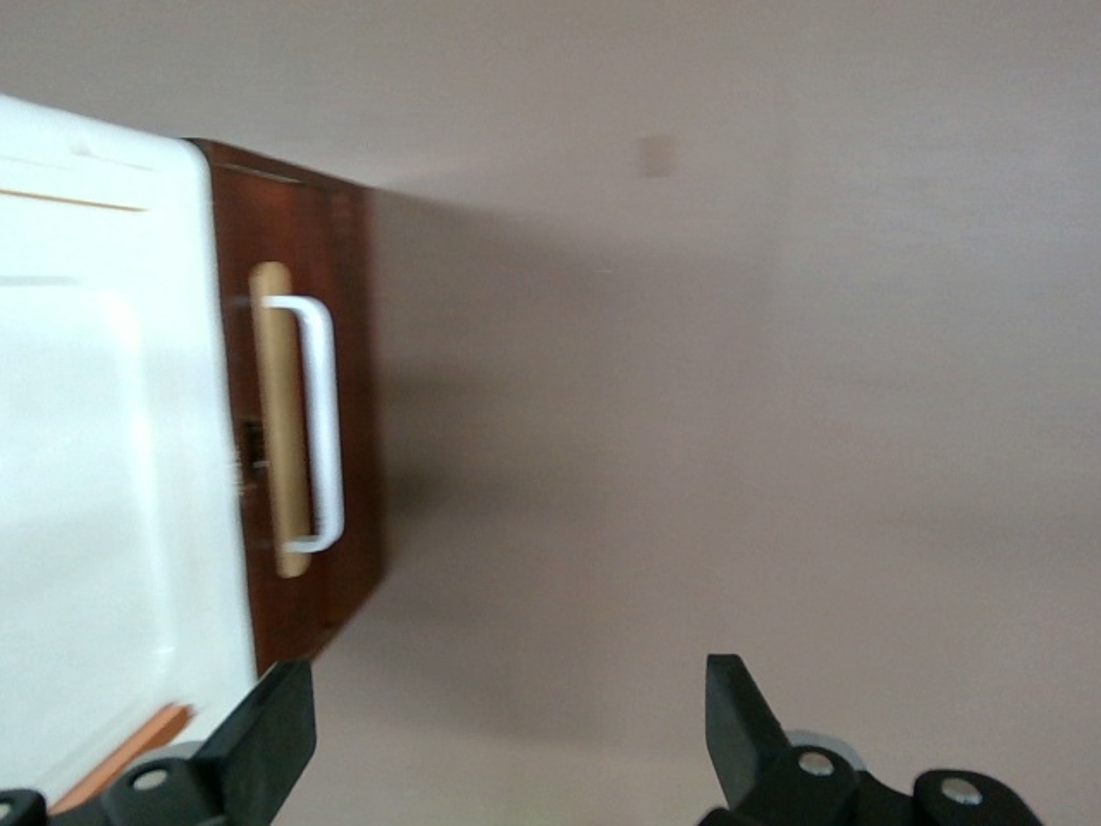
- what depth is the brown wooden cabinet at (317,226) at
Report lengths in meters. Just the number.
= 0.46
